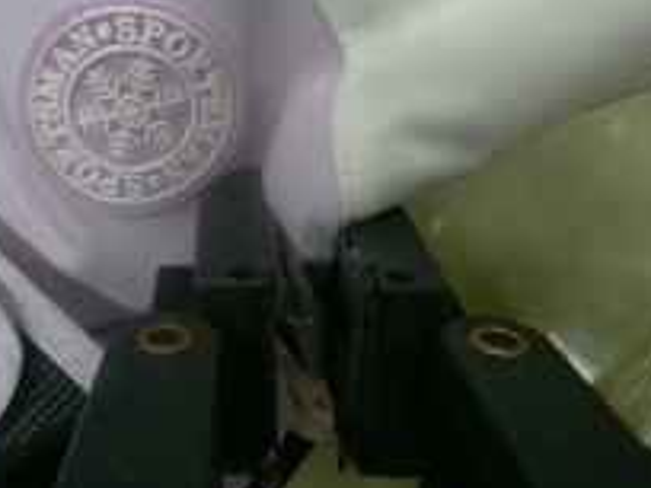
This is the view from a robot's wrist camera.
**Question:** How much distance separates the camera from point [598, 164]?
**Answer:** Approximately 216 mm.

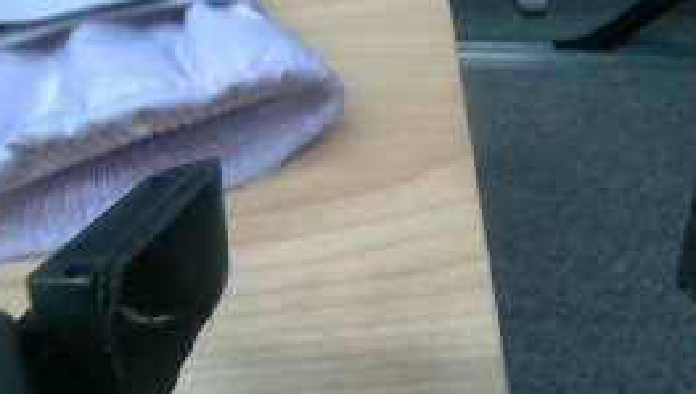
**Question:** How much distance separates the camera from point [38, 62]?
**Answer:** Approximately 170 mm.

